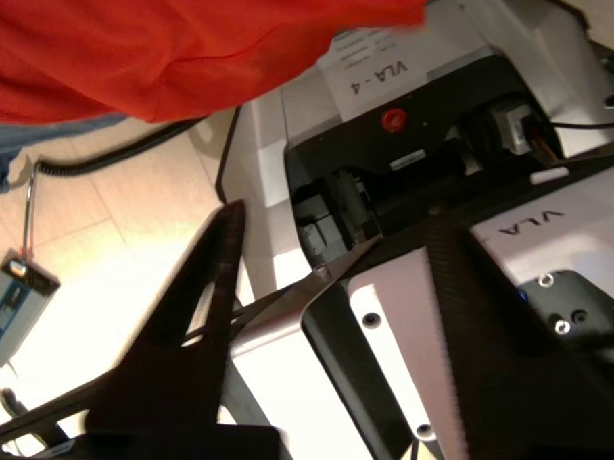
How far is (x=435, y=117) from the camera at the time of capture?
19.64 inches

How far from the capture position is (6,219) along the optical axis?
838 millimetres

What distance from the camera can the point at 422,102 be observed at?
489 millimetres

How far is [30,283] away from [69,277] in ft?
0.24

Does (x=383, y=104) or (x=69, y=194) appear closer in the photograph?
(x=383, y=104)

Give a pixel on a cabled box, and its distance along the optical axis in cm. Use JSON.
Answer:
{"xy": [6, 309], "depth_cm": 86.9}

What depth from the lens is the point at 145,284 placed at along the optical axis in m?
0.89

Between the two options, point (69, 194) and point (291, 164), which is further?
point (69, 194)

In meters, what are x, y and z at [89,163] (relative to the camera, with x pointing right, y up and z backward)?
(-0.395, 0.122, -0.793)

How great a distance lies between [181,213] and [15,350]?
1.734 feet

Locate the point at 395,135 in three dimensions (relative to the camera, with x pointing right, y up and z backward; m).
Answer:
(0.100, 0.108, -0.505)

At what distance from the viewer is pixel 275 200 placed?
20.39 inches

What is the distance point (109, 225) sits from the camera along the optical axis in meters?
0.84

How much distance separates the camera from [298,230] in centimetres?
53.1

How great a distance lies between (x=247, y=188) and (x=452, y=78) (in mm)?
260

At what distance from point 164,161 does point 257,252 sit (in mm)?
356

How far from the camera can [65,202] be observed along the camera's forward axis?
0.82m

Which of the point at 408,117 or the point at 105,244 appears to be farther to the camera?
the point at 105,244
